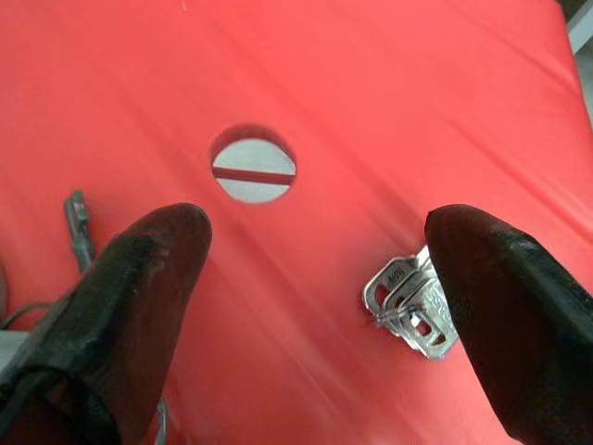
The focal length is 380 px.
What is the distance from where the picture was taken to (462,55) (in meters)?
0.149

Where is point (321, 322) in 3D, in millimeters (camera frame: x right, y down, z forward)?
(7, 30, 108)

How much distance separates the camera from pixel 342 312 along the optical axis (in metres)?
0.109

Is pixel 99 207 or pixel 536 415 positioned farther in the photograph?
pixel 99 207

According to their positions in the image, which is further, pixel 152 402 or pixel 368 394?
pixel 368 394

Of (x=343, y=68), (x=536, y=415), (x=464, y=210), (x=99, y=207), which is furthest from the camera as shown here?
(x=343, y=68)

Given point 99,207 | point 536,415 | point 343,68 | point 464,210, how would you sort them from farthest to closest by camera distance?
point 343,68, point 99,207, point 464,210, point 536,415

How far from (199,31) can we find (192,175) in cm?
6.7

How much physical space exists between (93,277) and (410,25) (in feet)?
0.500

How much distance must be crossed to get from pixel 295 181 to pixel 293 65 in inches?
2.04

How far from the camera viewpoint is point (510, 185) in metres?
0.126

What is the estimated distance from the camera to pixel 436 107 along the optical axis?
13.9 centimetres

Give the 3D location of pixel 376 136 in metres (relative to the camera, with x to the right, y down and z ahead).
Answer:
(0.029, -0.030, 0.133)

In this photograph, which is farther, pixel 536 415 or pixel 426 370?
pixel 426 370

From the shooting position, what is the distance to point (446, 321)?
0.102 m

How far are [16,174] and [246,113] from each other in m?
0.080

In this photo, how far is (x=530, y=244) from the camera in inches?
2.71

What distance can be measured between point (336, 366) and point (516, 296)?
2.18 inches

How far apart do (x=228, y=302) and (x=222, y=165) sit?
0.166ft

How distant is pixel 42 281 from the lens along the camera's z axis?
109mm

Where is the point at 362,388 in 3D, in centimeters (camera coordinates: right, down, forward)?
(1.8, 4.6, 10.1)

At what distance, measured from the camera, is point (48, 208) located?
0.118m

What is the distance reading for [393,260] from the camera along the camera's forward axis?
0.111 meters
